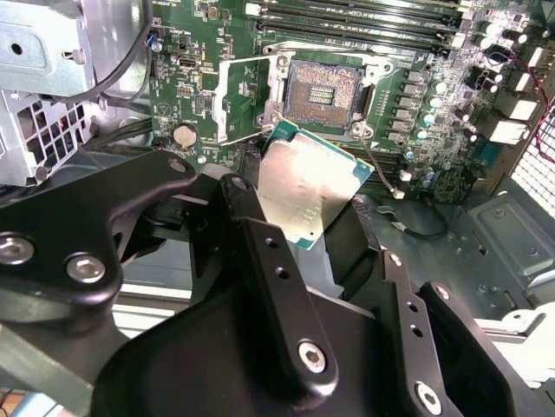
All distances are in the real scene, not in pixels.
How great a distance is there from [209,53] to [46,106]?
5.04 inches

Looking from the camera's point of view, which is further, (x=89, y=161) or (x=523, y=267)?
(x=89, y=161)

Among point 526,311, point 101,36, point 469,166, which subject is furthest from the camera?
point 469,166

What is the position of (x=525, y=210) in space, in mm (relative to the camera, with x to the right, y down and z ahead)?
(190, 3, 259)

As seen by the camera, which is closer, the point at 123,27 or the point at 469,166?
the point at 123,27

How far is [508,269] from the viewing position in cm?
23.8

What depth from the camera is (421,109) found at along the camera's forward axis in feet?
0.951

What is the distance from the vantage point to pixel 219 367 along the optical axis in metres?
0.061

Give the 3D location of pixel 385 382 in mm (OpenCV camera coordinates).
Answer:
(23, 37, 72)

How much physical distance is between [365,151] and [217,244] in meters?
0.237

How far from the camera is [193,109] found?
296 mm

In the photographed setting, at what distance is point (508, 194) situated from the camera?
0.279 m

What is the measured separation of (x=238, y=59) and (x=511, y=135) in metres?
0.224

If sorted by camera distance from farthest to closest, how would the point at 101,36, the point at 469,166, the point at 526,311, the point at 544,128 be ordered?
the point at 469,166, the point at 101,36, the point at 544,128, the point at 526,311

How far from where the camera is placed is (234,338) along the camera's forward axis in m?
0.067

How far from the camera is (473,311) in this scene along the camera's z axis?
0.238m

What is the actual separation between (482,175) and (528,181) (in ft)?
0.140

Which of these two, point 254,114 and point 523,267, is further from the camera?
point 254,114

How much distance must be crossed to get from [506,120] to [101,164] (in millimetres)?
350

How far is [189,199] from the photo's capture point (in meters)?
0.107

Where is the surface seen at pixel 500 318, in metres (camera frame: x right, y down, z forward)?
(0.148, 0.073, 0.224)

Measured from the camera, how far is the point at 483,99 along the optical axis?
28.2 cm

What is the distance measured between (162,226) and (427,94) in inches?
10.12
